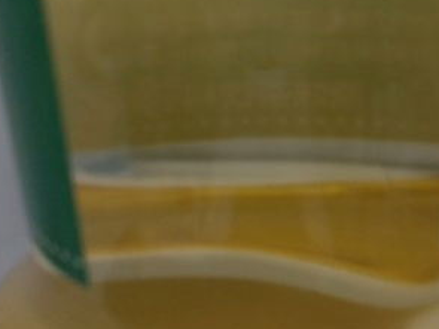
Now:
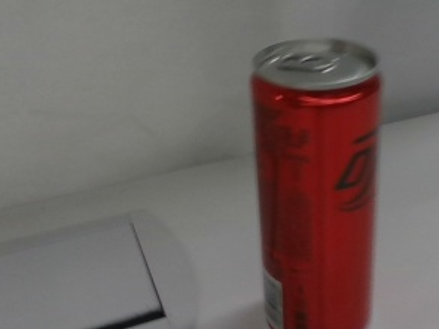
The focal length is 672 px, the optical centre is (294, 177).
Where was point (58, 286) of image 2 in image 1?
out of view
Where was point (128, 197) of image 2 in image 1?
out of view
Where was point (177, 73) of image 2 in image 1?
out of view
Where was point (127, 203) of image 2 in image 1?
out of view
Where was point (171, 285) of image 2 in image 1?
out of view
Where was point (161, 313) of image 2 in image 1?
out of view
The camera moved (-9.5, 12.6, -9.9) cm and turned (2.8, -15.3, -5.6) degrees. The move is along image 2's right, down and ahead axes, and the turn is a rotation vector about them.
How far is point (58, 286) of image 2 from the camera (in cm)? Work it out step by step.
Match in image 1: out of view, so can't triangulate
Estimated depth ≈ 39.3 cm
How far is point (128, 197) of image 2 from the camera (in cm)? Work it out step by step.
Match in image 1: out of view, so can't triangulate
Estimated depth ≈ 47.2 cm
